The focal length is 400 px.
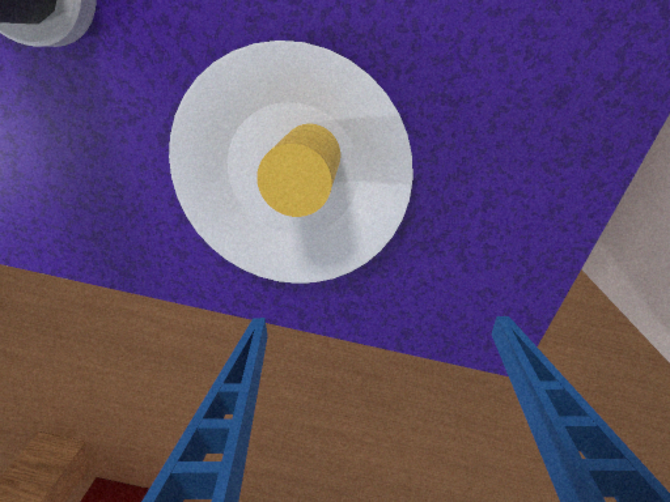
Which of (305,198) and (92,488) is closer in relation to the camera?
(305,198)

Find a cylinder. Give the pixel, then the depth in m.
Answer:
(300, 170), 0.255 m

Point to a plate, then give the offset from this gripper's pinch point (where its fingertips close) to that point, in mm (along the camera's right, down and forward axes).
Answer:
(251, 123), offset (-77, -120, 222)

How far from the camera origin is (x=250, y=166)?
0.334m

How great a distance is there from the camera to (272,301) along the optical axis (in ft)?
1.309

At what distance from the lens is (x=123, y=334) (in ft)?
5.216

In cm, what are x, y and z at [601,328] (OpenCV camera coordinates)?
(92.0, 26.9, 138.1)

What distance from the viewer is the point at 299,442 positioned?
1786mm

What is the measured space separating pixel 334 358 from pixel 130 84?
1.359 meters

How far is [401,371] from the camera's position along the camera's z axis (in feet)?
5.080

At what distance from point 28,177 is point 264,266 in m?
0.229

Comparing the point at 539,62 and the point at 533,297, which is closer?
the point at 539,62

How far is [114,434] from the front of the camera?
1.878 metres

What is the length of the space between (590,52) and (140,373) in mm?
1838

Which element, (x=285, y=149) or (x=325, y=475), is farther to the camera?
(x=325, y=475)

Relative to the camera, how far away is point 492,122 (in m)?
0.306

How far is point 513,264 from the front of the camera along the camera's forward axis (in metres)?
0.357

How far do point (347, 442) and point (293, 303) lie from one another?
62.00 inches

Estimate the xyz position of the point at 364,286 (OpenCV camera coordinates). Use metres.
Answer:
(0.028, 0.034, 0.382)
